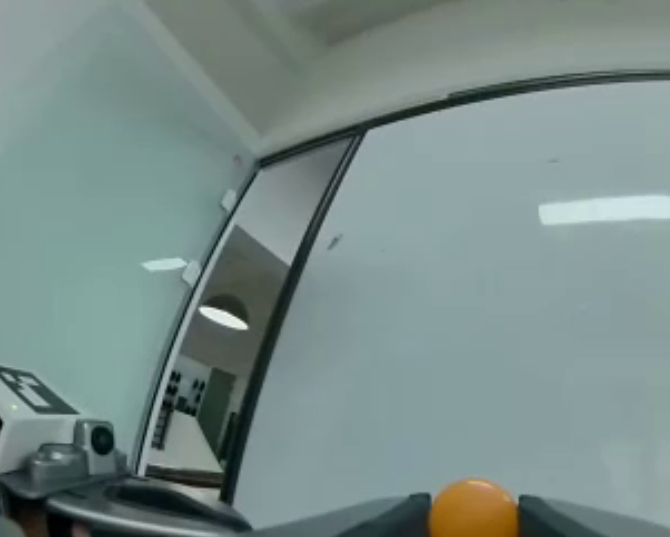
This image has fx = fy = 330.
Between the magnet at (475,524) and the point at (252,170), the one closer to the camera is the magnet at (475,524).
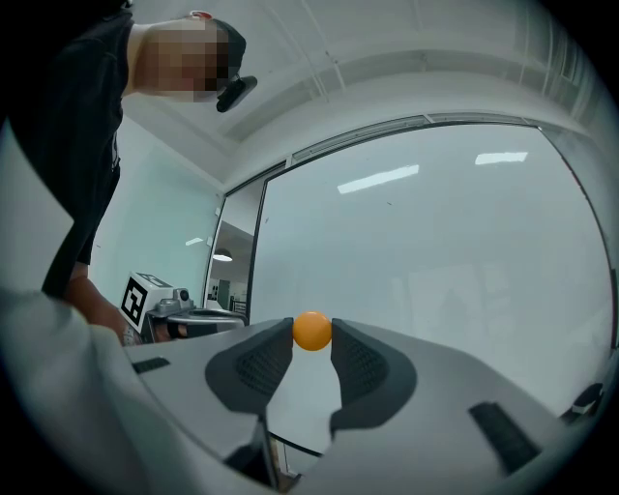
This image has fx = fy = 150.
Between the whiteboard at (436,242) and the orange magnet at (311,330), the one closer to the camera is the orange magnet.
